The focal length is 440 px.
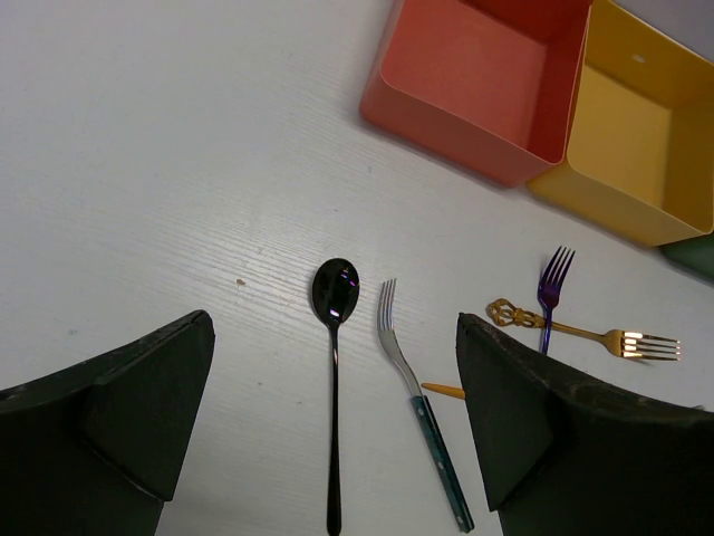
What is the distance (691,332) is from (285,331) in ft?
1.45

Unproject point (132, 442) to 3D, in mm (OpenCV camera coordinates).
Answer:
(-48, 37, 95)

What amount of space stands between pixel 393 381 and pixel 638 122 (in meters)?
0.43

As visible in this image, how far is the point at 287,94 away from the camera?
0.39 meters

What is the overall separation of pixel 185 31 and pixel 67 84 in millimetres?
105

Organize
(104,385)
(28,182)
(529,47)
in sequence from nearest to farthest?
(104,385) < (28,182) < (529,47)

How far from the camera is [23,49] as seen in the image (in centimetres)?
33.1

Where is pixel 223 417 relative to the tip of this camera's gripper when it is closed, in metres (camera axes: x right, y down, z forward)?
(-0.086, 0.090, 0.171)

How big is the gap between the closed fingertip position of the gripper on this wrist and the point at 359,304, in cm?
21.9

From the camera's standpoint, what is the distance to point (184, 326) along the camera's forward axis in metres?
0.13

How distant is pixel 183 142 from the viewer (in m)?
0.35

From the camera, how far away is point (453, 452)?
366 millimetres

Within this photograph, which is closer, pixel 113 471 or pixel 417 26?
pixel 113 471

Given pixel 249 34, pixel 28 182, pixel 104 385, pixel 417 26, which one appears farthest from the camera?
pixel 417 26

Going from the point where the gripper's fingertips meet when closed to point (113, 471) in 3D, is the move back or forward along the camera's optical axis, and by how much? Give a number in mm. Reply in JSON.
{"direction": "back", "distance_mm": 61}

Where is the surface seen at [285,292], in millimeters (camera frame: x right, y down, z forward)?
(-51, 16, 352)

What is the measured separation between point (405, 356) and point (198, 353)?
0.848 ft

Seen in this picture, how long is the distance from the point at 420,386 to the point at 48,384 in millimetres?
318

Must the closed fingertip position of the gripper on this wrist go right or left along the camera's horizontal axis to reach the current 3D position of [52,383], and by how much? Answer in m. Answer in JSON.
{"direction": "left", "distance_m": 0.052}

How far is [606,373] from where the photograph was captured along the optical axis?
0.43 metres

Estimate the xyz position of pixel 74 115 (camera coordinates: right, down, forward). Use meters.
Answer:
(-0.210, -0.120, 0.332)

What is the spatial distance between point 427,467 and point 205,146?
1.047ft

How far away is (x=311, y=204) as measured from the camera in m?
0.37

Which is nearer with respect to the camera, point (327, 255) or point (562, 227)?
point (327, 255)

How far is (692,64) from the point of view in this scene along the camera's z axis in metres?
0.47

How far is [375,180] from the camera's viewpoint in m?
0.40

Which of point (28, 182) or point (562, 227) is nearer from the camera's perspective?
point (28, 182)
